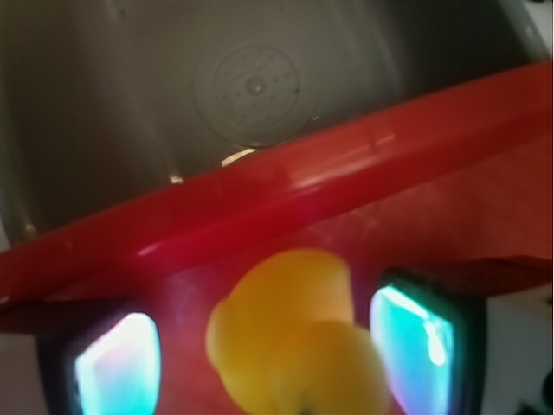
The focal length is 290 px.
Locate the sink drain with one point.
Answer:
[256,91]

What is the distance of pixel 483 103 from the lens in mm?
61
